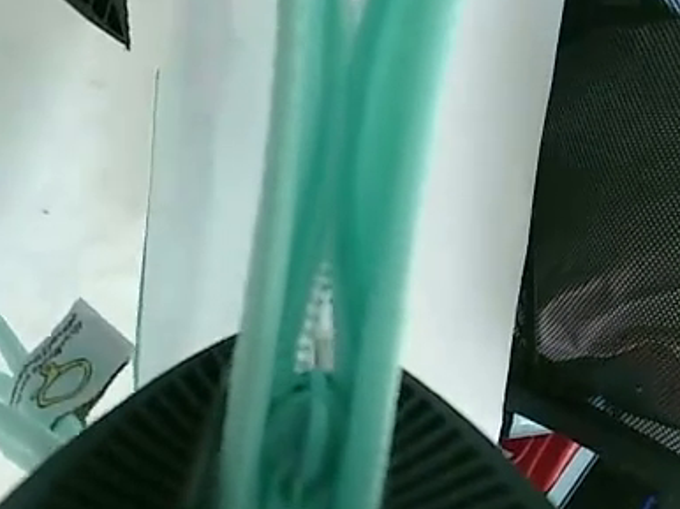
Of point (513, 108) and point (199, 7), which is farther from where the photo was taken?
point (513, 108)

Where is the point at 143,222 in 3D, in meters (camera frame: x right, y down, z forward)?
(-0.085, -0.014, 0.340)

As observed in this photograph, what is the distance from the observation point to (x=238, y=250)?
14.72 inches

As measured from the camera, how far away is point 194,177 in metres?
0.351

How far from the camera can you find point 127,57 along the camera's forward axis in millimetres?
319

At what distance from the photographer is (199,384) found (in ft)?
0.394

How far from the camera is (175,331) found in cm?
36.2

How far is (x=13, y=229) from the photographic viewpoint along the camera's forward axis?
30.5 centimetres

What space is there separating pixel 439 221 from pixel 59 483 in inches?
15.21

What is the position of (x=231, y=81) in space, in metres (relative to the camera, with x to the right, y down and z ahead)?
(-0.049, -0.078, 0.353)

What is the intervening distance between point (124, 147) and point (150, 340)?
8.8 centimetres

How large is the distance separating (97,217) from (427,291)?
0.215 meters

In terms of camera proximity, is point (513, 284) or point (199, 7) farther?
point (513, 284)

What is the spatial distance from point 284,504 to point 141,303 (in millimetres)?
250

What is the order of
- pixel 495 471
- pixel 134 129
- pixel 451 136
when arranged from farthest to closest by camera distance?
pixel 451 136 > pixel 134 129 > pixel 495 471

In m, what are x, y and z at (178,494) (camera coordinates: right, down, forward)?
(-0.020, 0.029, 0.098)

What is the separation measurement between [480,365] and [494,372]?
19mm

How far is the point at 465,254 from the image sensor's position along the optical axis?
491mm

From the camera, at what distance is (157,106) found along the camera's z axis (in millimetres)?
332

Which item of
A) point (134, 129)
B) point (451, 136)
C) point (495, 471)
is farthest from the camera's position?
point (451, 136)

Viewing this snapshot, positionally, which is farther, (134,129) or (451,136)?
(451,136)

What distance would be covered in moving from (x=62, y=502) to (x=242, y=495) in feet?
0.085

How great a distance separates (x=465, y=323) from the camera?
0.506 metres
